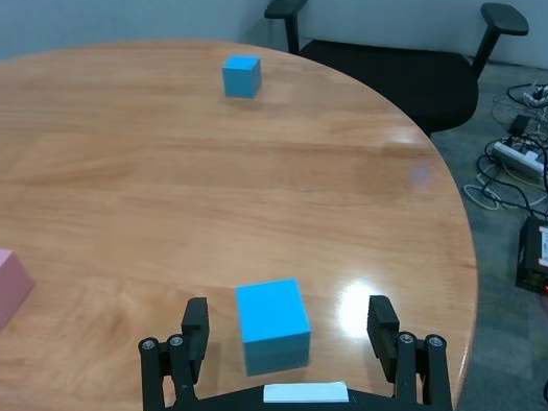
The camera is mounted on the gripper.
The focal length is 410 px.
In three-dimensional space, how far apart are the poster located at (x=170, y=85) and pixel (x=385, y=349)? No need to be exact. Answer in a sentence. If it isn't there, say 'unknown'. unknown
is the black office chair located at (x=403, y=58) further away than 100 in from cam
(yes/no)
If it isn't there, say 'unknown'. no
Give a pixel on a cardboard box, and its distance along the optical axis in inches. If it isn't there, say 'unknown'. unknown
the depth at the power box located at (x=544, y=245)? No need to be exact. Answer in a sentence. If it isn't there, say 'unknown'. The z-distance from the camera to the power box located at (x=544, y=245) is 45 in.
